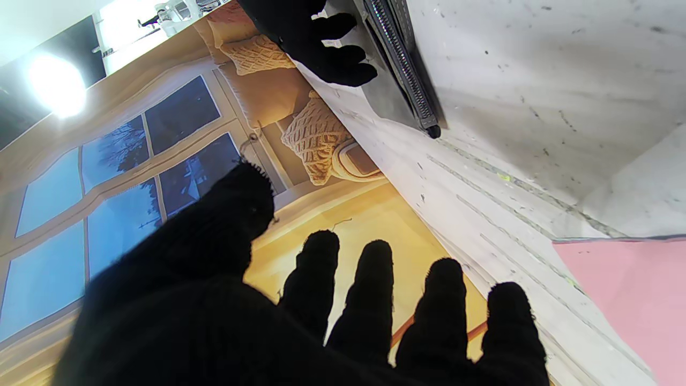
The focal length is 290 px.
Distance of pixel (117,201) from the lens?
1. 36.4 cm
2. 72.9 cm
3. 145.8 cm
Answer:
2. 72.9 cm
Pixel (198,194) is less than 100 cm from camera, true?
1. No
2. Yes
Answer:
2. Yes
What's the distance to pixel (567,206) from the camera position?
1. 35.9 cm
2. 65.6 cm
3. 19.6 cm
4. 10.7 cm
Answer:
3. 19.6 cm
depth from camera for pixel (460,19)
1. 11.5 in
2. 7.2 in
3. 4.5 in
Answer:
2. 7.2 in
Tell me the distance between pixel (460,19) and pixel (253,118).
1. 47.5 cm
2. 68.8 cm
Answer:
2. 68.8 cm
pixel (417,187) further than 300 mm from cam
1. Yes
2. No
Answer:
1. Yes
